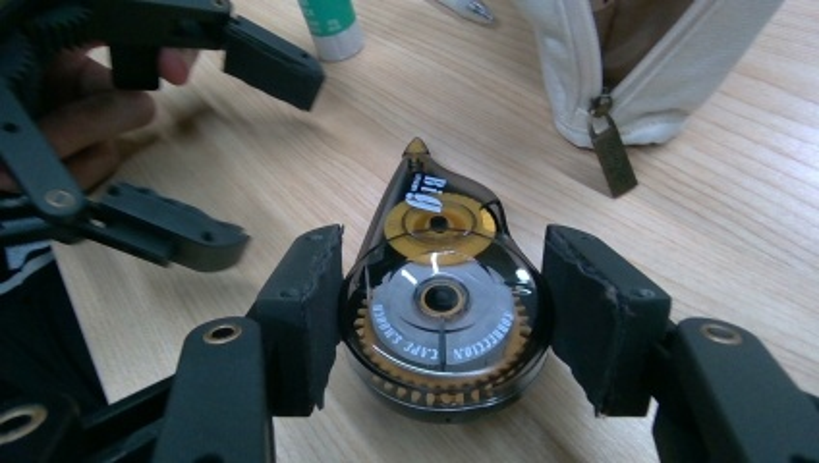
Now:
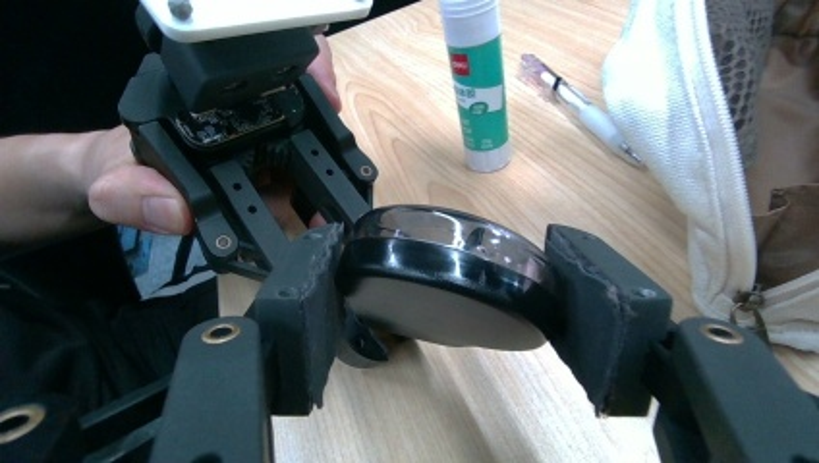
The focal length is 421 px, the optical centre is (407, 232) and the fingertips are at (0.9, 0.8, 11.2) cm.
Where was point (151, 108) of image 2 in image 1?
out of view
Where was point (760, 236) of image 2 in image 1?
[601, 30]
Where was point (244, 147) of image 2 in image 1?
[7, 35]
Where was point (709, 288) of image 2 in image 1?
[568, 107]
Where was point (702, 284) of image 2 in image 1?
[561, 106]
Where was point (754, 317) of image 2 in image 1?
[607, 122]
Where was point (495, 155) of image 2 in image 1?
[346, 39]
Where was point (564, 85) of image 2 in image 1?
out of view
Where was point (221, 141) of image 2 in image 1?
out of view
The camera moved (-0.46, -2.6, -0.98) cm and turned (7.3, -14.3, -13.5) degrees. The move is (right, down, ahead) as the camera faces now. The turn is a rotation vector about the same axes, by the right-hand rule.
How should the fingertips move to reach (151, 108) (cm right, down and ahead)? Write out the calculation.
In image 1: out of view, so can't triangulate
Depth by eye ≈ 14.5 cm
Right of the camera = (x - centre x) · depth / focal length = (151 - 407) · 14.5 / 421 = -8.8 cm
Down from the camera = (y - centre y) · depth / focal length = (108 - 232) · 14.5 / 421 = -4.3 cm
Offset = (right, down, depth) - fingertips = (-8.8, -4.3, 14.5) - (0.9, 0.8, 11.2) = (-9.7, -5.1, 3.3) cm
Between the fingers? no
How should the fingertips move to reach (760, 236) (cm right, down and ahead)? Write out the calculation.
In image 1: (601, 30)
Lens distortion: small
Without the rotation = (601, 30) rotated by (-7.3, 14.3, 13.5) degrees = (778, 132)
Shift in y = 132 - 236 = -104 px
Pixels from centre = 132 - 232 = -100 px
Depth = (focal length · move down - pixels from centre · move ahead) / shift = (421 · (-2.6) - (-100) · (-0.98)) / (-104) = (-1094.6 - 98) / (-104) = -1192.6 / (-104) = 11.5 cm
Right of the camera = (x - centre x) · depth / focal length = (760 - 407) · 11.5 / 421 = 9.6 cm
Down from the camera = (y - centre y) · depth / focal length = (236 - 232) · 11.5 / 421 = 0.1 cm
Offset = (right, down, depth) - fingertips = (9.6, 0.1, 11.5) - (0.9, 0.8, 11.2) = (8.7, -0.7, 0.3) cm
Between the fingers? no
